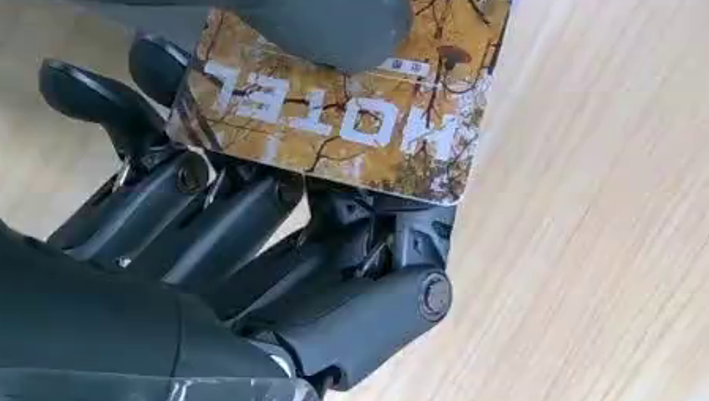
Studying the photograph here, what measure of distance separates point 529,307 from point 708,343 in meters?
0.089

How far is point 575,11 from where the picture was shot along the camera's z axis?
201mm

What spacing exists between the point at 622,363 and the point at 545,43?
0.416ft

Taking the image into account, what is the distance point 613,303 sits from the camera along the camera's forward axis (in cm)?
24.2

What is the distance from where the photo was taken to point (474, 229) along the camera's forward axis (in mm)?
213

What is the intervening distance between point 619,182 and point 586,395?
8.2cm

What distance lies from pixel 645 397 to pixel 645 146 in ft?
0.333

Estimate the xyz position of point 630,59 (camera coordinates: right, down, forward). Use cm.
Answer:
(8.9, -4.6, 21.2)

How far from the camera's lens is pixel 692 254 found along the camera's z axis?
247 mm

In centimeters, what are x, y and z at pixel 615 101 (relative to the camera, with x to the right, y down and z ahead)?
(8.5, -3.2, 21.5)

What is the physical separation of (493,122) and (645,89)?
0.057 metres

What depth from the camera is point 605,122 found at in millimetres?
217

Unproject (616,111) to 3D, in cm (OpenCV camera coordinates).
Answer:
(8.6, -2.9, 21.7)

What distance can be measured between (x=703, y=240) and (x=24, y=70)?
0.228 metres

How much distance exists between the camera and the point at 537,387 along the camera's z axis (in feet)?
0.795

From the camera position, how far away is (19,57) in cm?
16.2

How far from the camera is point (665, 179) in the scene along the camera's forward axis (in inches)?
9.13

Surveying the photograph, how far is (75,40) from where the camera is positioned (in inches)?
6.48
